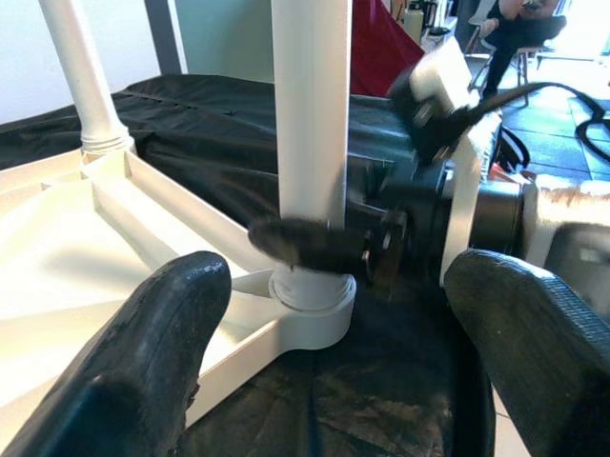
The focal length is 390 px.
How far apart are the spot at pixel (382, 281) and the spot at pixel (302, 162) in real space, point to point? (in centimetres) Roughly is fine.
7 centimetres.
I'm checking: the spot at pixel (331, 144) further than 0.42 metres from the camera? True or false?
False.
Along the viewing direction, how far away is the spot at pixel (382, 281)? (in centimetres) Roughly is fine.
20 centimetres.
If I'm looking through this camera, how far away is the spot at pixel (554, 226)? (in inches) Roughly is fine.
7 inches.
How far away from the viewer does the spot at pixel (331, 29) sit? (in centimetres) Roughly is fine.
16 centimetres.
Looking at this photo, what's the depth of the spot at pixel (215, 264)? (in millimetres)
92 millimetres.
